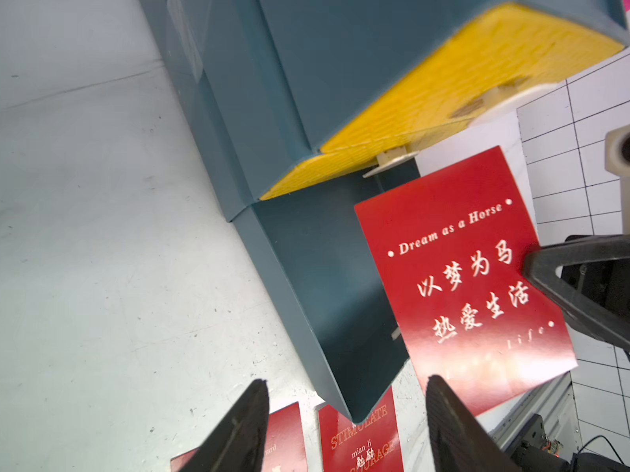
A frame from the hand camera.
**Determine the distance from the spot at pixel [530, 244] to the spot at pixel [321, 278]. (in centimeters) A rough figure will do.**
They're about 18 centimeters apart.

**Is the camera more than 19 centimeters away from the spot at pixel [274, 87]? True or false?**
False.

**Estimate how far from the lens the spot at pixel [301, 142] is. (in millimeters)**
It's about 110 millimeters away.

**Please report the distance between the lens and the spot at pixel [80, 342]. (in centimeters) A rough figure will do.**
18 centimeters from the camera.

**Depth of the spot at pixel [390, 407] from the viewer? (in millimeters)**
Somewhere near 296 millimeters.

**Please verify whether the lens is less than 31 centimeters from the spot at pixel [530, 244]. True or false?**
True.

